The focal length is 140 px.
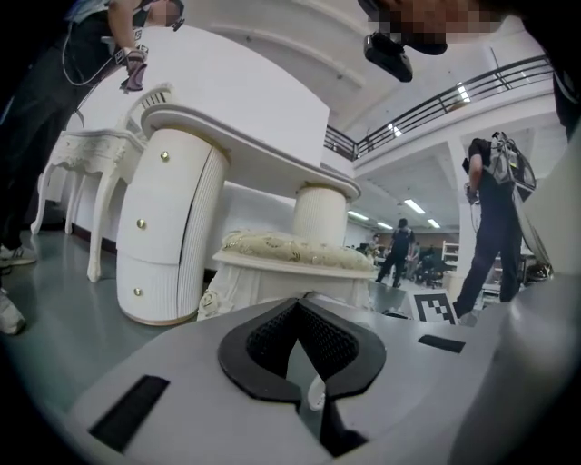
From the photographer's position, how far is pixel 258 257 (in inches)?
5.68

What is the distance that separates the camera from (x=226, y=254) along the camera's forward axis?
0.448ft

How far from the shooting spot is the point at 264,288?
0.476ft

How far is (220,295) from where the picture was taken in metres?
0.13

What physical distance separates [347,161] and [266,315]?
11.133 feet

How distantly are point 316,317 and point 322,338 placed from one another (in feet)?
0.05

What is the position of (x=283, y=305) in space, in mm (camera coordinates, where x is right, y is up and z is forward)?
(-7, -56, 95)

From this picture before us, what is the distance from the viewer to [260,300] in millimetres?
144

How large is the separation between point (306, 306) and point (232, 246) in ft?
0.32

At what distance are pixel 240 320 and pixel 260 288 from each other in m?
0.07

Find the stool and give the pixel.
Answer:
[290, 250]

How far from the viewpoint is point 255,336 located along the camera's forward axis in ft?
0.20

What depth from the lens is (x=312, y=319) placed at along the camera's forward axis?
85 mm

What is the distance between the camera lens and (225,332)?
6.1 centimetres

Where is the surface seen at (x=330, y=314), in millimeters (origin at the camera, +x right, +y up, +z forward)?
(25, -55, 80)
